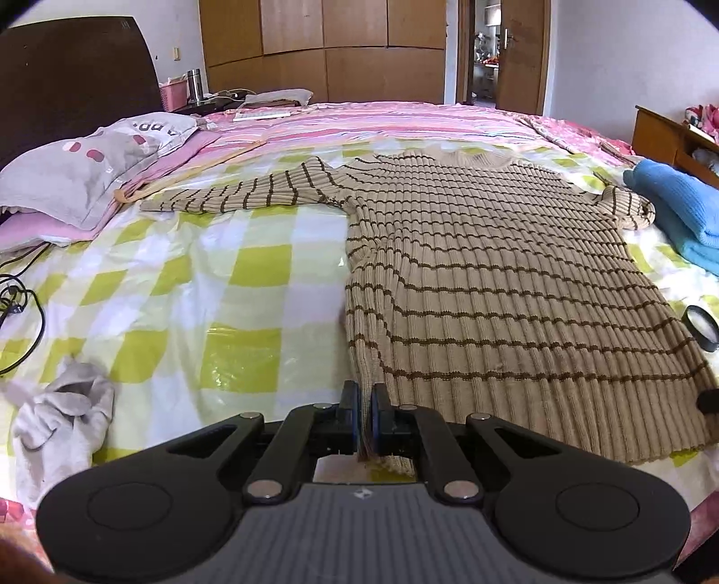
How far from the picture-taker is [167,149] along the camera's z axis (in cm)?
64.6

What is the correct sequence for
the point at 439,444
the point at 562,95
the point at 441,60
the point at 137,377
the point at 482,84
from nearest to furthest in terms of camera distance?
the point at 439,444 < the point at 137,377 < the point at 441,60 < the point at 562,95 < the point at 482,84

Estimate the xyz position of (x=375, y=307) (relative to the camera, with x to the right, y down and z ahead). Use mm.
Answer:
(10, -4, 244)

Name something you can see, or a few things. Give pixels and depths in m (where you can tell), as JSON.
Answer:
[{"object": "bed", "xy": [250, 288], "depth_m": 0.281}, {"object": "pillow", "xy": [85, 171]}, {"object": "black cable", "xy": [42, 322]}, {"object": "tan sweater", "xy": [494, 278], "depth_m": 0.274}]

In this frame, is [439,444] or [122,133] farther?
[122,133]

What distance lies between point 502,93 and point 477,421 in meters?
2.89

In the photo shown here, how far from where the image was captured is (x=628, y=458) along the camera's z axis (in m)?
0.15

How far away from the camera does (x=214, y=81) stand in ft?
5.89

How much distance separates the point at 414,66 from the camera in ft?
6.09

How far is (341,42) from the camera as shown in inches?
67.25

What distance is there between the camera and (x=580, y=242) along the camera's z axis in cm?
31.9

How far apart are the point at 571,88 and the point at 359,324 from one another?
331.5cm

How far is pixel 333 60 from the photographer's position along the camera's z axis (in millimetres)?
1798

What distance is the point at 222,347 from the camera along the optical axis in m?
0.23

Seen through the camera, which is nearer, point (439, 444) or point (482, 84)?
point (439, 444)

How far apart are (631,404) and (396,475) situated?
0.18 m

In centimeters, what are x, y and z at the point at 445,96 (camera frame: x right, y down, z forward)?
(61.8, -160.4, 207.2)

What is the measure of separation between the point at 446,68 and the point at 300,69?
41.04 inches
